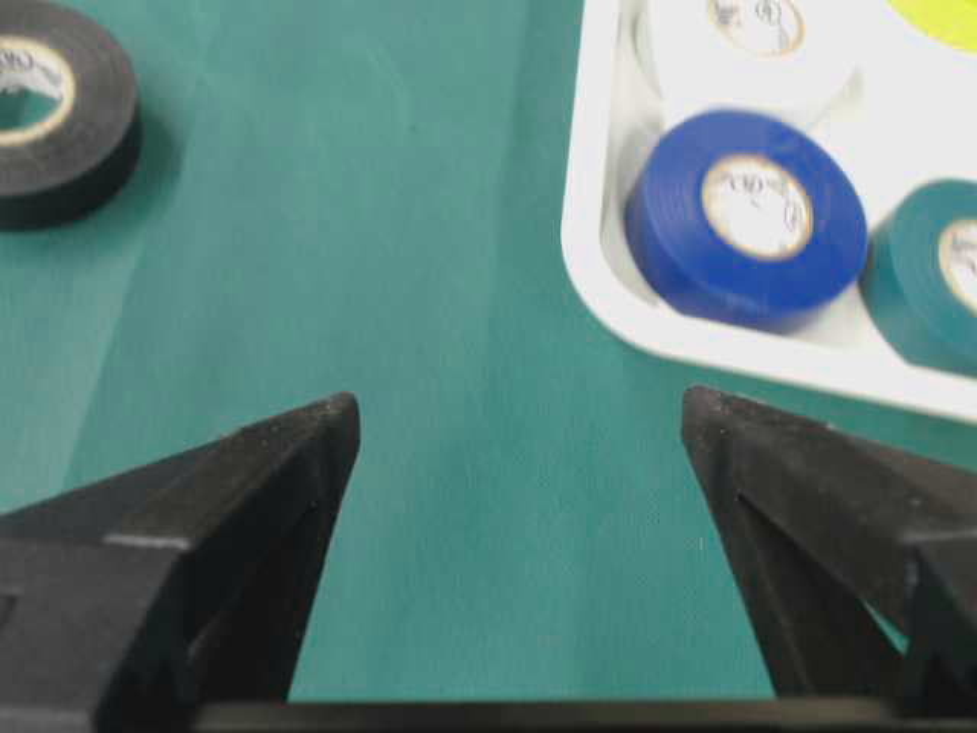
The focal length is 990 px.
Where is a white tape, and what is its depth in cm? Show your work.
Position in the image: (774, 57)
Edge pixels: (649, 63), (854, 63)
Size in the image = 854 - 649 = 205 px
Real size ≈ 7.1 cm
Depth = focal length · real size / size in the image = 990 · 7.1 / 205 = 34.3 cm
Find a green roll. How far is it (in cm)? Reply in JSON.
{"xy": [921, 274], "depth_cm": 31.6}
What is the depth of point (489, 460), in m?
0.281
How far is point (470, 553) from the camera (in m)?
0.269
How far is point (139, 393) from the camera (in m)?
0.270
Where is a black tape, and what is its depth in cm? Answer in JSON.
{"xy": [58, 174], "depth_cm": 27.3}
